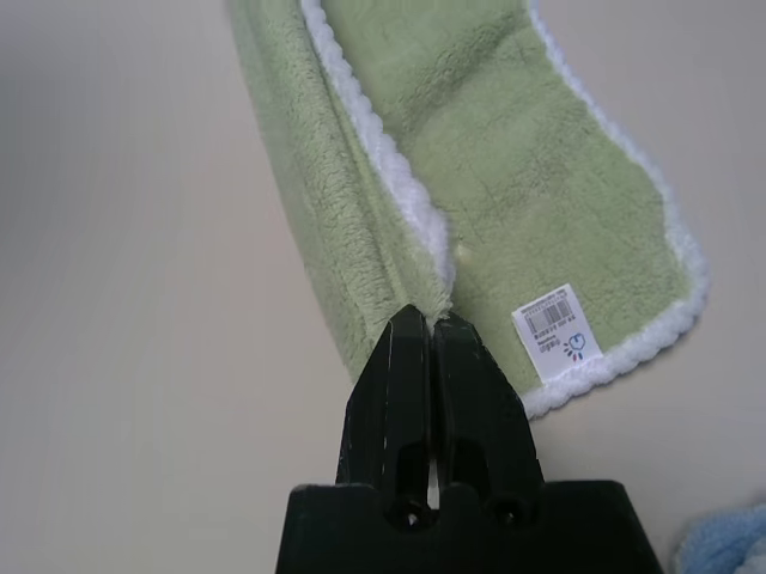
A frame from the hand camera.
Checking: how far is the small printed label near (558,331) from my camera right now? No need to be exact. 17 cm
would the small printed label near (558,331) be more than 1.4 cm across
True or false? true
